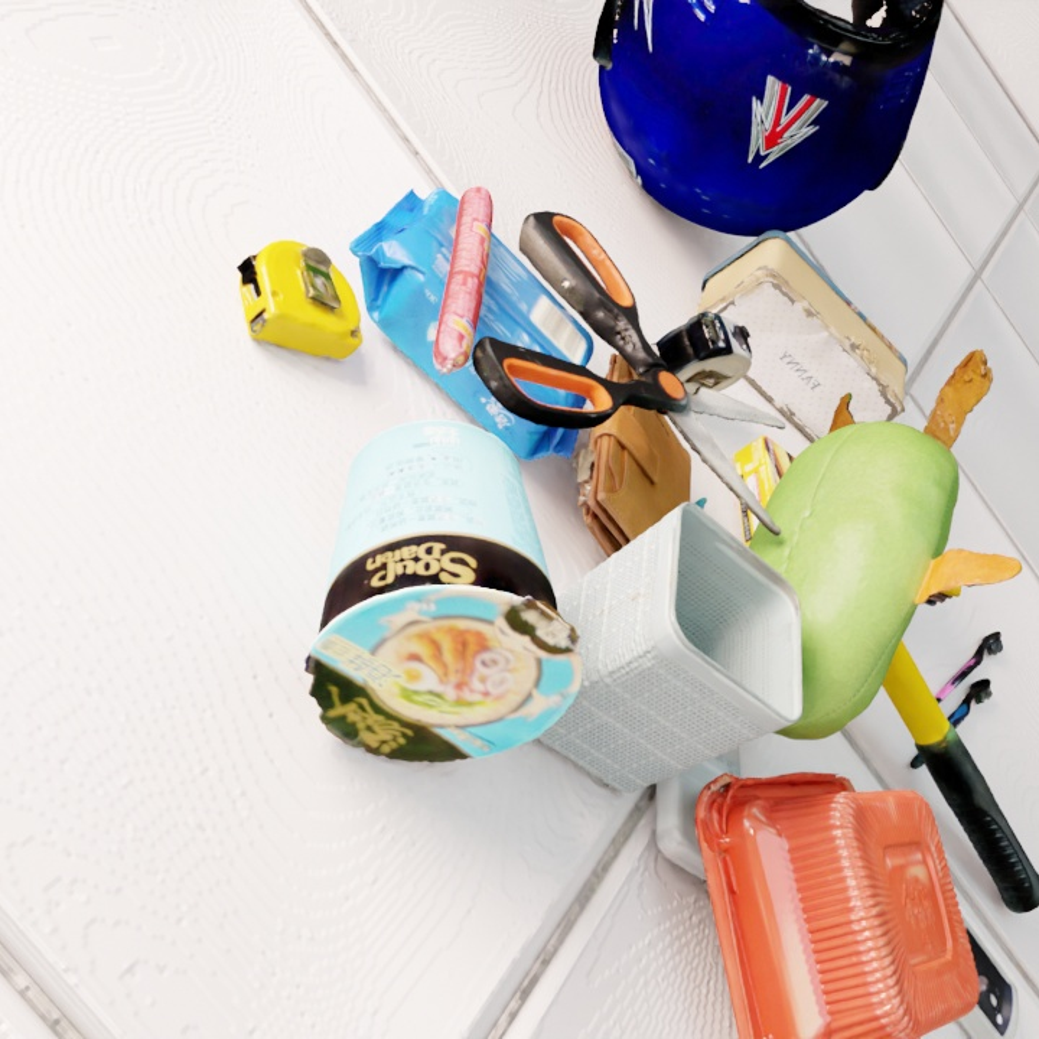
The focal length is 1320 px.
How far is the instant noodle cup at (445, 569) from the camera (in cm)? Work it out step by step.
Opposite edges: (443, 420), (443, 761)
Real size: about 14.6 cm
Size in the image = 761 - 420 = 341 px
Depth = focal length * real size / size in the image = 1320 * 14.6 / 341 = 56.5 cm
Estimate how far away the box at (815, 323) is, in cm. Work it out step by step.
Opposite edges: (735, 254), (891, 419)
Real size: about 17.3 cm
Size in the image = sqrt((891 - 735)^2 + (419 - 254)^2) = 227 px
Depth = focal length * real size / size in the image = 1320 * 17.3 / 227 = 100.6 cm
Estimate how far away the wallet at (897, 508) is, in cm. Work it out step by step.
Opposite edges: (906, 425), (906, 617)
Real size: about 14.3 cm
Size in the image = 617 - 425 = 192 px
Depth = focal length * real size / size in the image = 1320 * 14.3 / 192 = 98.3 cm
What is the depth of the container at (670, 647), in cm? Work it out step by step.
Opposite edges: (676, 507), (674, 777)
Real size: about 13.1 cm
Size in the image = sqrt((676 - 674)^2 + (777 - 507)^2) = 270 px
Depth = focal length * real size / size in the image = 1320 * 13.1 / 270 = 64.0 cm
